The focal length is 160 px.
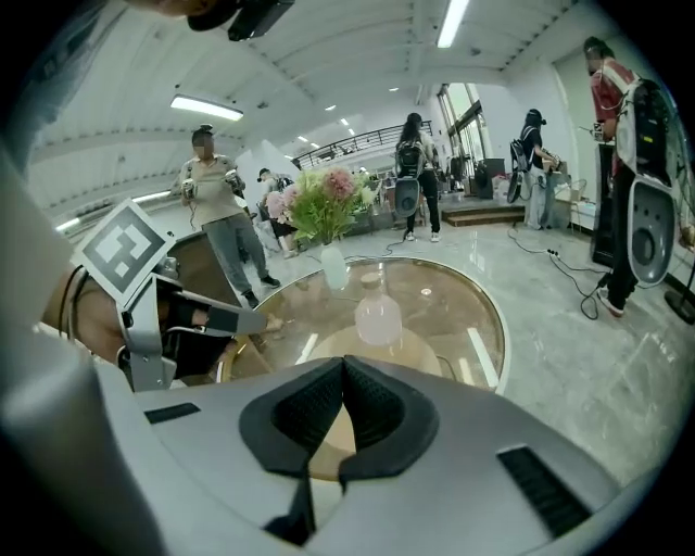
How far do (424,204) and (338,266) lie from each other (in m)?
2.732

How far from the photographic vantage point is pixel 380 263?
579 millimetres

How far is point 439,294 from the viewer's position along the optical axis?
38.6 centimetres

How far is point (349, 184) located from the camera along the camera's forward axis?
295 mm

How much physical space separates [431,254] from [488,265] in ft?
1.835

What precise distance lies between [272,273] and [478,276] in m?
2.456

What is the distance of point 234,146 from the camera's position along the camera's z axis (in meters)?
2.631

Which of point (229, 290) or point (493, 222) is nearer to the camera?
point (229, 290)

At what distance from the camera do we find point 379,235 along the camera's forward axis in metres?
2.740

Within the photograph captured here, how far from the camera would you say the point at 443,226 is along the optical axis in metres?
2.353

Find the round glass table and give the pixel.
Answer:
[479,326]

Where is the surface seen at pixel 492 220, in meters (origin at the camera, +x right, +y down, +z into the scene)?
(2.290, -0.830, 1.991)

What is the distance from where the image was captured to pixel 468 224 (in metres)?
2.127

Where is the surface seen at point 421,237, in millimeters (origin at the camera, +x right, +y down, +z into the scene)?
(1051, -510, 2127)

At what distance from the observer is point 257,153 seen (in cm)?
293.7

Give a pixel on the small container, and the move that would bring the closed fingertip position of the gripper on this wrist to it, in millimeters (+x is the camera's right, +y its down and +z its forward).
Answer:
[379,317], offset (60, 16, 145)

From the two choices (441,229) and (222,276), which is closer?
(222,276)

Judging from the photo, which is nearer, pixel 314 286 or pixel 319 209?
pixel 319 209

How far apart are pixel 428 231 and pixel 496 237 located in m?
0.961
